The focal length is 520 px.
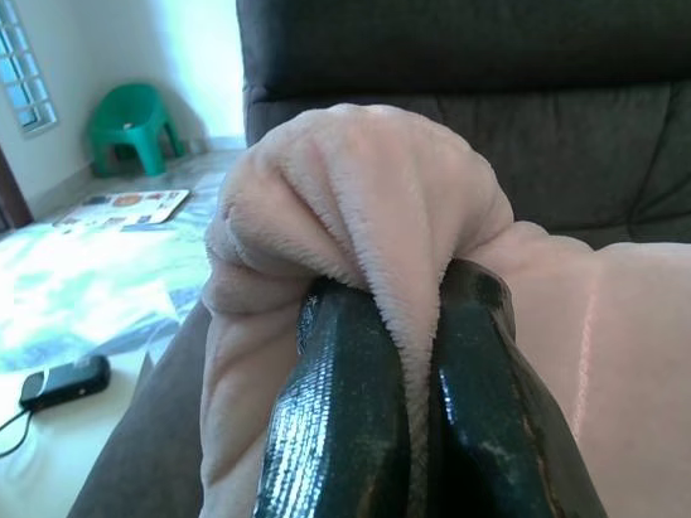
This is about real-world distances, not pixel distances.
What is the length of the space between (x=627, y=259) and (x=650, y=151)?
2.088ft

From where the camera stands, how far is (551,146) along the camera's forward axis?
25.28 inches

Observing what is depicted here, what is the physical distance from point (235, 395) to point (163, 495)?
289 millimetres

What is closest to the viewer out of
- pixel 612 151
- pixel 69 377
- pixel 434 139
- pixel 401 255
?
pixel 401 255

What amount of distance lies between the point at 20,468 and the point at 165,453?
1.515 ft

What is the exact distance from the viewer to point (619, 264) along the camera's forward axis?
0.119 m

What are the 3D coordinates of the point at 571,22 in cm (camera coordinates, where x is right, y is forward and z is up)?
(27.6, 59.9, 29.0)

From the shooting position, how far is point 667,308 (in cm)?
10.6

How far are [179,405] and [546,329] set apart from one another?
38.1 centimetres

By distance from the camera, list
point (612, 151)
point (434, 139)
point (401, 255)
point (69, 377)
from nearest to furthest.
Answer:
point (401, 255)
point (434, 139)
point (612, 151)
point (69, 377)

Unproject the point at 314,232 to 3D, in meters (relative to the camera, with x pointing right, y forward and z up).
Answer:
(-0.005, 0.082, 0.004)

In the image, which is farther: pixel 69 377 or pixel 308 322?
pixel 69 377

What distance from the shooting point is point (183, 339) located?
0.521 m

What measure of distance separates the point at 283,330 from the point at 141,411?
37.9 cm

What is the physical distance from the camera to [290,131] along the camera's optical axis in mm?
85

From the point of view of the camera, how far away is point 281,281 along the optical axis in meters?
0.099

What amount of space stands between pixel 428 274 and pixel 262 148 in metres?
0.039

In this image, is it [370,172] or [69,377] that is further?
[69,377]

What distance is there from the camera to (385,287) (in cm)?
6.8

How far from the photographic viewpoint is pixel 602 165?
2.113ft

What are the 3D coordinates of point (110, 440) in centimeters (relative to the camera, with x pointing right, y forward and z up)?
(-19.3, 42.1, -14.8)

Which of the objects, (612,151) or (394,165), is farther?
(612,151)

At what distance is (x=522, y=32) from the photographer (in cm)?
60.6
